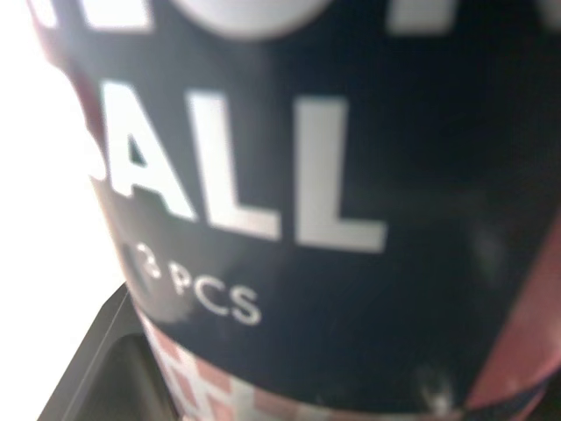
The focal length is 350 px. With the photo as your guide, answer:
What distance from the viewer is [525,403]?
8.3cm

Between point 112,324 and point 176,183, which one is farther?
point 112,324

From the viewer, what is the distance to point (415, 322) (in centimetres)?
6.0

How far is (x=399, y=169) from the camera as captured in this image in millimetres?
49

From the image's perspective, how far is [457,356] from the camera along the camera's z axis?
6.7 centimetres

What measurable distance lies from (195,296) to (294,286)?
0.082 ft

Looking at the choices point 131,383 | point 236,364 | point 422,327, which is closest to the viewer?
point 422,327

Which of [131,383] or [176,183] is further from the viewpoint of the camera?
[131,383]

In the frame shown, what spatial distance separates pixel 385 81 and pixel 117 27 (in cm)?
4.0

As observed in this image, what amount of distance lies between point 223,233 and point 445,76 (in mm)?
43

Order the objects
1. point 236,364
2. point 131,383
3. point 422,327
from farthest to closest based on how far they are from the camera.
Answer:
point 131,383
point 236,364
point 422,327

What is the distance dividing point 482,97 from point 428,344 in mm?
44

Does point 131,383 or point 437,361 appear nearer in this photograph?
point 437,361

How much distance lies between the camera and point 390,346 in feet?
0.212

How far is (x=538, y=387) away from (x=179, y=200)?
9.1cm

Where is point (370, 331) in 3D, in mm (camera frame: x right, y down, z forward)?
(16, 22, 63)

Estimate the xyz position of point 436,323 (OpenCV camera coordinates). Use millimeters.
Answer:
(28, 20, 61)

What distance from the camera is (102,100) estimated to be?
61 millimetres

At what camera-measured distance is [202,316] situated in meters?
0.078

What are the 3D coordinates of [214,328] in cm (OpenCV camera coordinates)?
(-1.5, 2.7, 7.8)

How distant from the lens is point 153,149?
0.062m

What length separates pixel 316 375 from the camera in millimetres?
76
